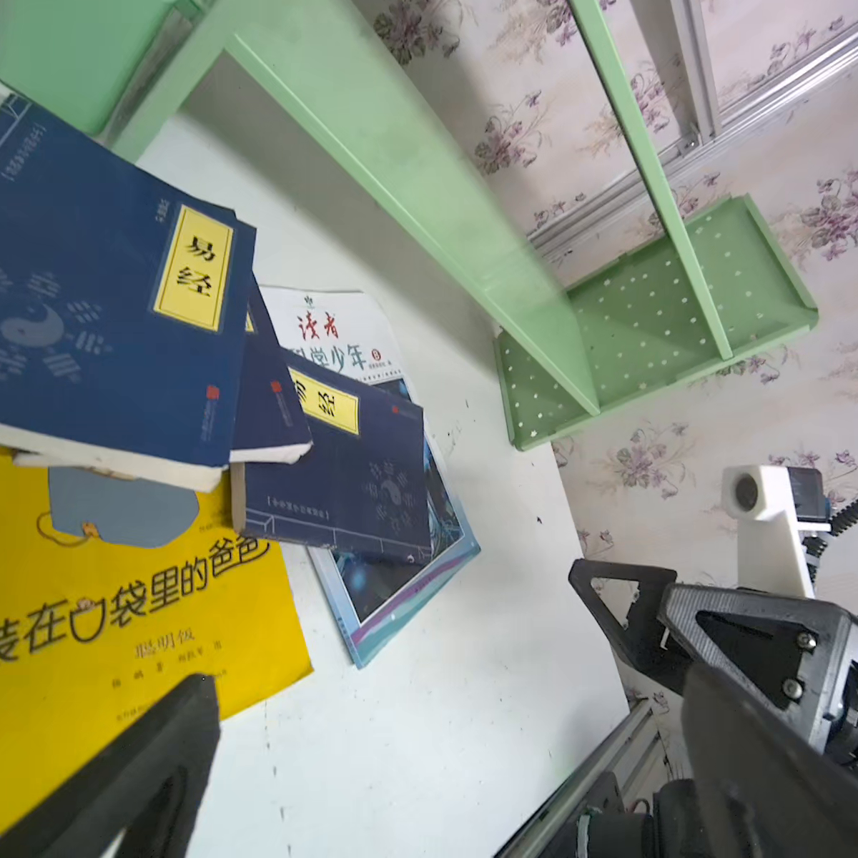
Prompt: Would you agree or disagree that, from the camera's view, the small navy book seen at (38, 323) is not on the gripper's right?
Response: Agree

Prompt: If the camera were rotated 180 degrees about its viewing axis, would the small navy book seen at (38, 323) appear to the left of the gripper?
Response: No

